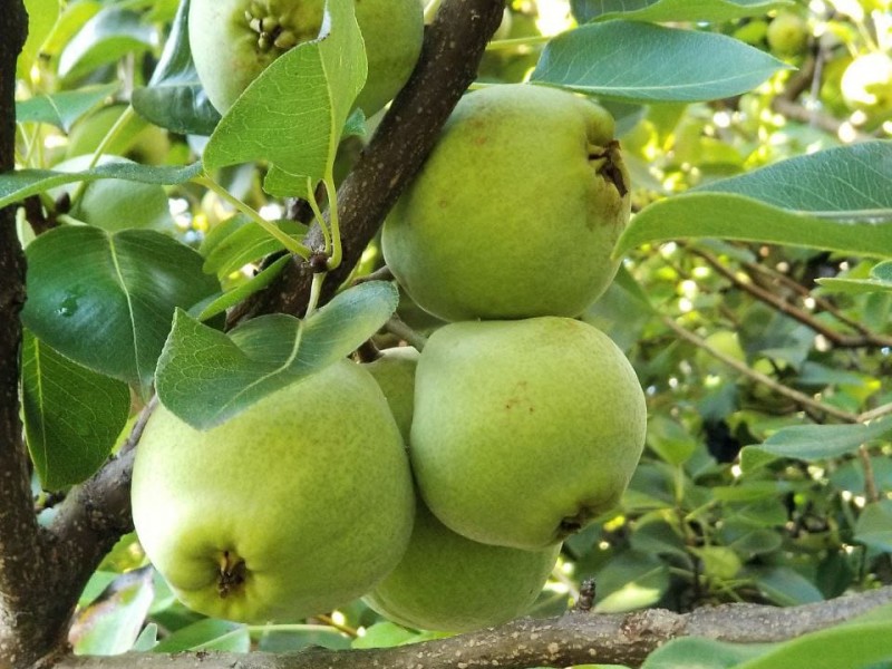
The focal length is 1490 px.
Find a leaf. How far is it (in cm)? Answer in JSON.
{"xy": [651, 64], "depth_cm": 42.3}
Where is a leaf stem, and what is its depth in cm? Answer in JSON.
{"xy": [254, 216], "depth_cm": 39.5}
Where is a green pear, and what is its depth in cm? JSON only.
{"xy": [277, 501], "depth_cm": 35.0}
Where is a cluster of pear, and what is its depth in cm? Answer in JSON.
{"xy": [430, 419], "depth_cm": 38.5}
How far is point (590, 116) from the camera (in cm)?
41.3
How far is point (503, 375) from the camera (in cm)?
38.0
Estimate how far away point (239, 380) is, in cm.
34.6
